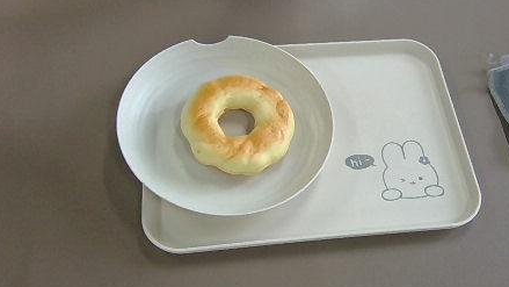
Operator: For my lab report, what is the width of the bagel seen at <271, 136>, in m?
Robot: roughly 0.103 m
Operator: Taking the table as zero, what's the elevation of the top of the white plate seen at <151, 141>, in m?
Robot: Its top is 0.034 m up.
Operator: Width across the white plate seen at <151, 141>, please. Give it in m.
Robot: I'd put it at 0.198 m.
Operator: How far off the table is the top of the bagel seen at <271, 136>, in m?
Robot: It reaches 0.039 m.
